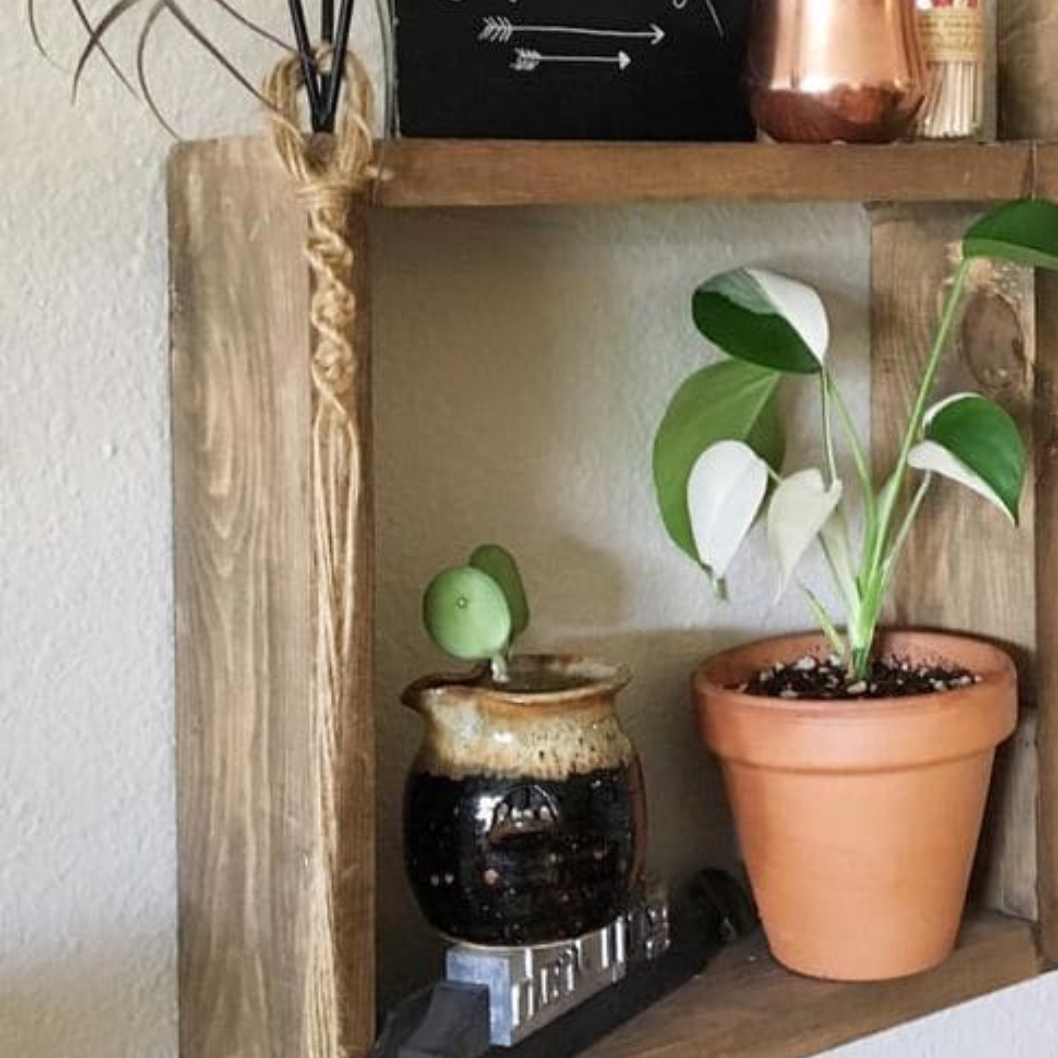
The camera sees the terracotta pot at x=858, y=801 at a depth of 37 in.
From the viewpoint of this photo, the spot at x=814, y=910 is 38 in away.
The glass jar with cork lid at x=943, y=14 is more remote from the camera than the rustic wooden cube shelf at x=317, y=638 by 7 in.
